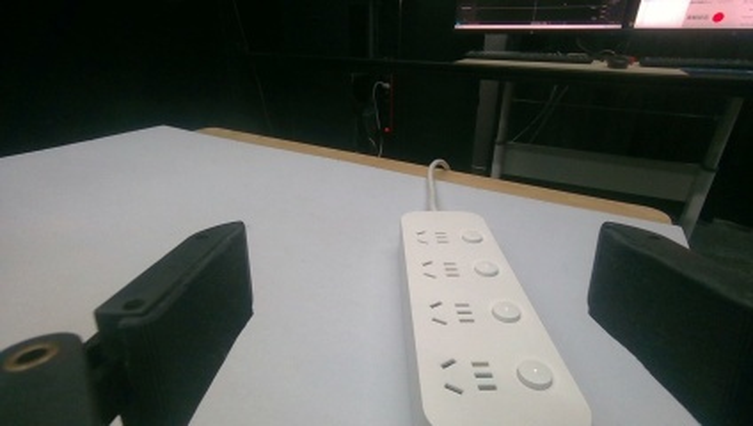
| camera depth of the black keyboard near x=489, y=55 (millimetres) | 1454 |
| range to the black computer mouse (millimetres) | 1209 |
